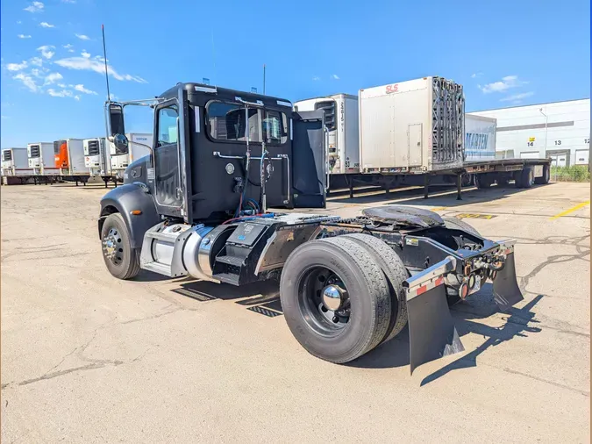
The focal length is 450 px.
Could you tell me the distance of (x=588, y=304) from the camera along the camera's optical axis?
5.15m

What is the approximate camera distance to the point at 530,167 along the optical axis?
76.3 ft

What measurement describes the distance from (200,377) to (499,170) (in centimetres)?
1936

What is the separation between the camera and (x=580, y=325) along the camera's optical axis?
177 inches

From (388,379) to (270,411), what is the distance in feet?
3.25

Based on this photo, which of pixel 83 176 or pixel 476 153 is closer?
pixel 476 153

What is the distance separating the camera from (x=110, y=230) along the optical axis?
21.9 feet

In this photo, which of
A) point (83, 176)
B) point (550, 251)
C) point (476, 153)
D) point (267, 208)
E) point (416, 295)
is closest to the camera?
point (416, 295)

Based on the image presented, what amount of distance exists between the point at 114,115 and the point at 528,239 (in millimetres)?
7883

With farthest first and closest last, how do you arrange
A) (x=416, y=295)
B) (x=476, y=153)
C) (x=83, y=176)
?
(x=83, y=176)
(x=476, y=153)
(x=416, y=295)

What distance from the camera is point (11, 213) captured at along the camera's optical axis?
49.4 feet

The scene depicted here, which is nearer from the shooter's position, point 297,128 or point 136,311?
point 136,311

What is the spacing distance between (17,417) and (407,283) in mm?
2833

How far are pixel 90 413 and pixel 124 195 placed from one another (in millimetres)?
3851

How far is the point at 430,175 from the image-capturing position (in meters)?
17.7

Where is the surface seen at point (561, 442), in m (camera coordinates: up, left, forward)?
(-1.30, -1.57, 2.65)

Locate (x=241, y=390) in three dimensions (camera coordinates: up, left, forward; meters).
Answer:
(-1.26, 0.40, 3.33)

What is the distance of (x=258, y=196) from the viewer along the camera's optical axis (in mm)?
6141

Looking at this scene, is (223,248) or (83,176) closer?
(223,248)

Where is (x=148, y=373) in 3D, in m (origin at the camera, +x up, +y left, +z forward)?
(-1.23, 1.20, 3.64)

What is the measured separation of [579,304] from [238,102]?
185 inches

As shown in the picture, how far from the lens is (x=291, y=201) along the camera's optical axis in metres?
6.64

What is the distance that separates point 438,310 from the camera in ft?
11.7
